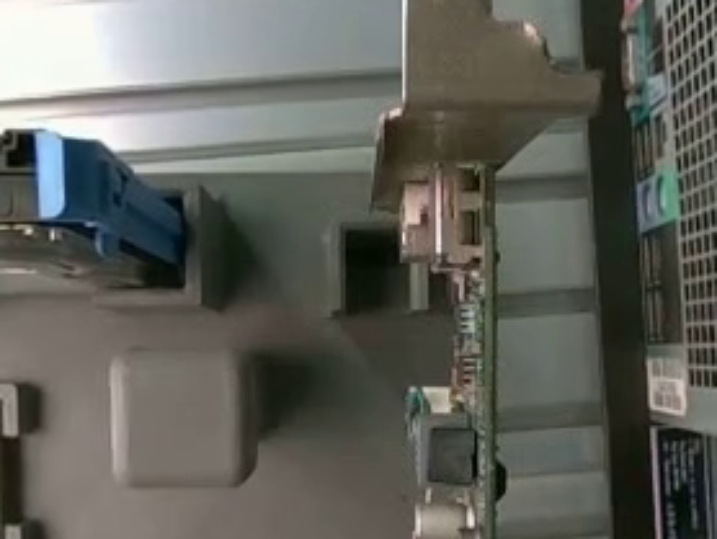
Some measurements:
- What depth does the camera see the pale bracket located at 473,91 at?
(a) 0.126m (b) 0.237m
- a
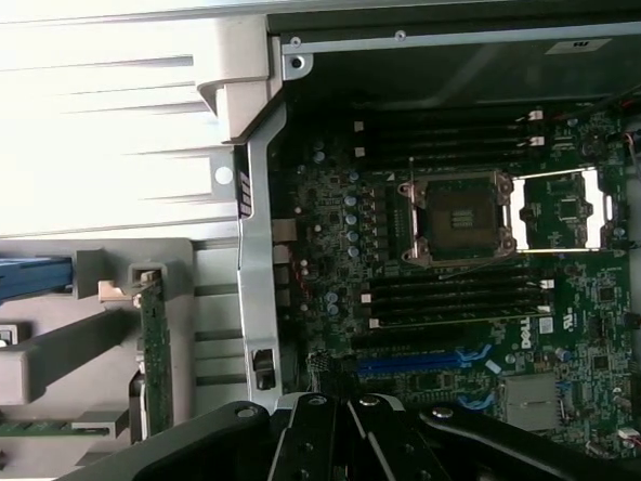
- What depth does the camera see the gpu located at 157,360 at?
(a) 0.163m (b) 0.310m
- b
